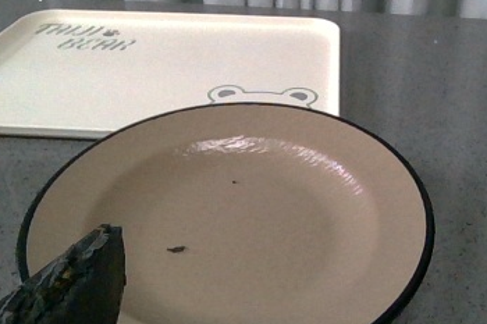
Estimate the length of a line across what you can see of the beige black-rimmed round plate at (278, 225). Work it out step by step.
Physical size ≈ 21.1 cm
Edges: (20, 264), (433, 226)
Size in pixels = √((433 − 20)² + (264 − 226)²) = 415 px
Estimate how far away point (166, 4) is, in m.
0.736
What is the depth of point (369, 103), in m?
0.513
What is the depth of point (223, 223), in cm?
34.8
